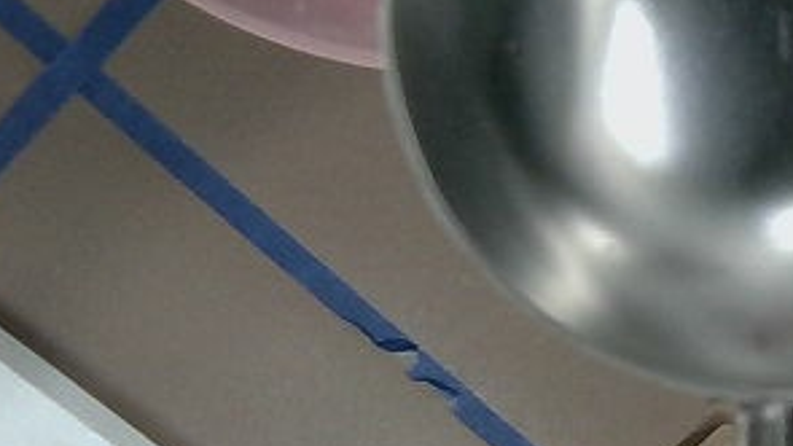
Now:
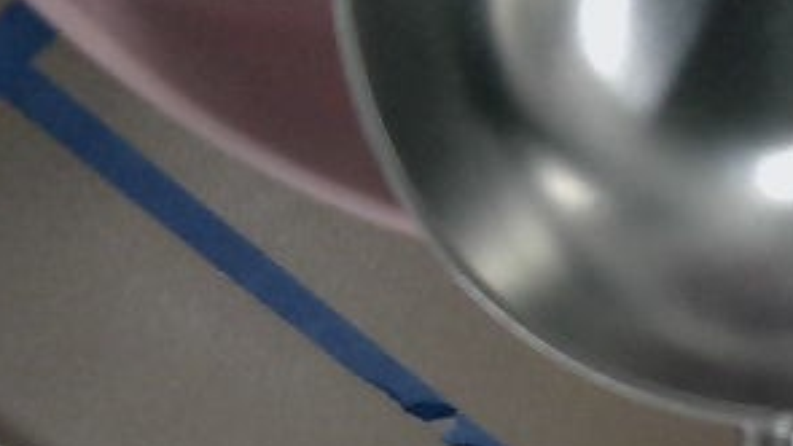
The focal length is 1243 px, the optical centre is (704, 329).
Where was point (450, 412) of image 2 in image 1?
[412, 347]
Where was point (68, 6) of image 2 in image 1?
out of view
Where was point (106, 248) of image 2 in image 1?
[150, 211]
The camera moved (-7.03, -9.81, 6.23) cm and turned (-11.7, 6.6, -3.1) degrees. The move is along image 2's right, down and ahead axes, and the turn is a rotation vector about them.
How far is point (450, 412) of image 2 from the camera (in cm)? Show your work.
Same point in image 1: (412, 347)
Lens distortion: small
Corrected for the turn = (412, 347) rotated by (11.7, -6.6, 3.1) degrees = (255, 65)
Disparity in y = 65 − 412 = -347 px
Pixels from centre = 65 − 329 = -264 px
Depth = (focal length × move down − pixels from centre × move ahead) ÷ disparity = (1243 × (-9.81) − (-264) × 6.23) ÷ (-347) = (-12193.83 − (-1644.72)) ÷ (-347) = -10549.11 ÷ (-347) = 30.4 cm
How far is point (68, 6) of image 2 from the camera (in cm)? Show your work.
Same point in image 1: out of view, so can't triangulate
Estimated depth ≈ 14.1 cm
